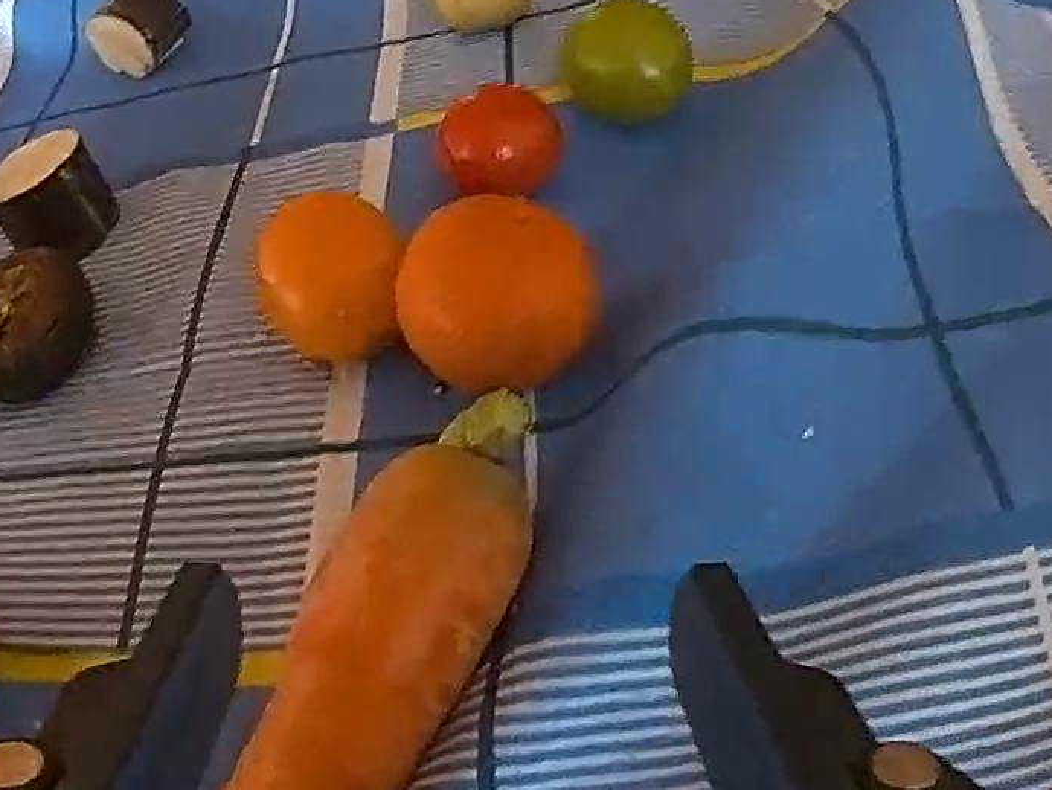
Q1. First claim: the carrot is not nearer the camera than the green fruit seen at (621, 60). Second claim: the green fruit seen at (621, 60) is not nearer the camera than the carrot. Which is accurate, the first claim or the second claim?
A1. the second claim

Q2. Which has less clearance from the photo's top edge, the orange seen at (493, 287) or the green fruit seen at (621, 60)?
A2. the green fruit

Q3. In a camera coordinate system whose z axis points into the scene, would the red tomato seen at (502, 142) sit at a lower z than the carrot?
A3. no

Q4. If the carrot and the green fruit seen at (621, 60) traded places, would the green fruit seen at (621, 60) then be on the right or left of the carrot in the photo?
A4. left

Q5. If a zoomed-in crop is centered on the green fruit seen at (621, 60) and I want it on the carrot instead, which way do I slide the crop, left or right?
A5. left

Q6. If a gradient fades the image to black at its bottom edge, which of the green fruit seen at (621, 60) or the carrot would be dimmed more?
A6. the carrot

